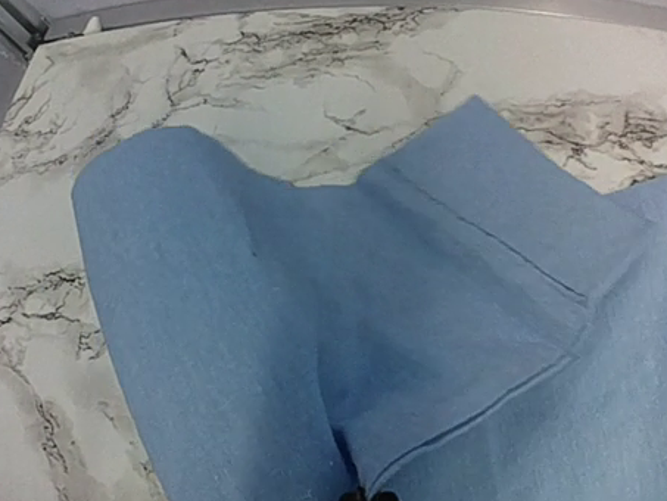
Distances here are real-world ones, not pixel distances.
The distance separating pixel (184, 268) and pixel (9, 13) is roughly 36.6 cm.
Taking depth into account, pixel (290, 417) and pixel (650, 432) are 14.6 cm apart.
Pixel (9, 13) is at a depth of 32.7 cm.
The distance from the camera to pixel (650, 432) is 16.1 cm.
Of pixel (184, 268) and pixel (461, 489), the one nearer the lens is pixel (184, 268).
